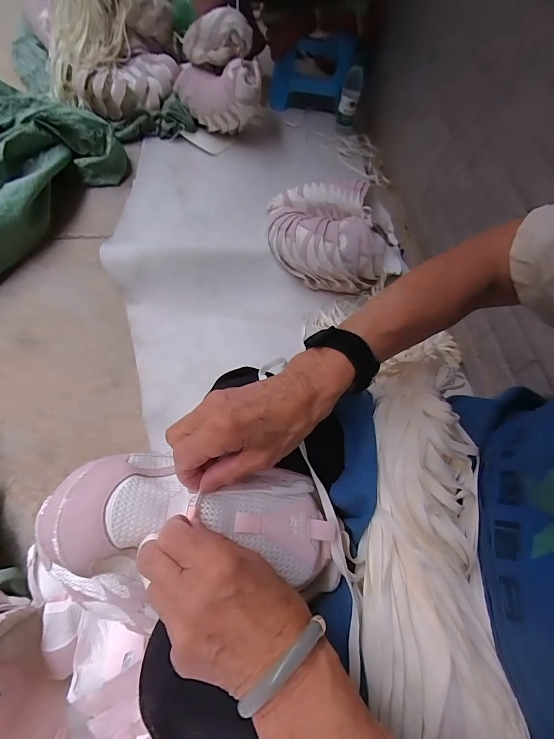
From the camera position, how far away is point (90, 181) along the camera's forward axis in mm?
1183

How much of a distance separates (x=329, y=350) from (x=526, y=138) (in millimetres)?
867

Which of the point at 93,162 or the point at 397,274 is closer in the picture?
the point at 397,274

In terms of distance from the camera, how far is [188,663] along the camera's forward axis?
20.0 cm

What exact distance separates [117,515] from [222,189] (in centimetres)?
139.0

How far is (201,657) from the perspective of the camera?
0.198 m

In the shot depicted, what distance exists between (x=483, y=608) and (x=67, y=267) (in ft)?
3.865

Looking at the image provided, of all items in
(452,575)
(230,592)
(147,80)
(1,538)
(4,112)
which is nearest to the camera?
(230,592)

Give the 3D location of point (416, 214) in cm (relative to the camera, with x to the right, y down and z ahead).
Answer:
(46.0, -50.4, 117.9)

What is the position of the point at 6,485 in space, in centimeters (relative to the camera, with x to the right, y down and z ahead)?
(-54.5, 23.4, 73.7)

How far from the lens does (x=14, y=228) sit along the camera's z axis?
96.9 centimetres

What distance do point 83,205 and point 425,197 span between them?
3.589 ft

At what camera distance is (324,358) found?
0.277 meters

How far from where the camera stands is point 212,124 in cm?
133.1

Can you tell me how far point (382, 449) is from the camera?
337 mm

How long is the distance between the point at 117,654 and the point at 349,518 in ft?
1.378

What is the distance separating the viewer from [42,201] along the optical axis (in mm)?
1048

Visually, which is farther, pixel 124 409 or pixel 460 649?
pixel 124 409

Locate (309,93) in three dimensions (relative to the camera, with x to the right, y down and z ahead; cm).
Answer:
(13.9, -115.7, 154.8)

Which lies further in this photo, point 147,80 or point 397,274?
point 147,80

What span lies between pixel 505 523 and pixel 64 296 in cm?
110.0

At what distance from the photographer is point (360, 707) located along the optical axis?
0.186m

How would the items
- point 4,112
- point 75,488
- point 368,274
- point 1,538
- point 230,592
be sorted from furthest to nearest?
point 4,112 → point 368,274 → point 1,538 → point 75,488 → point 230,592
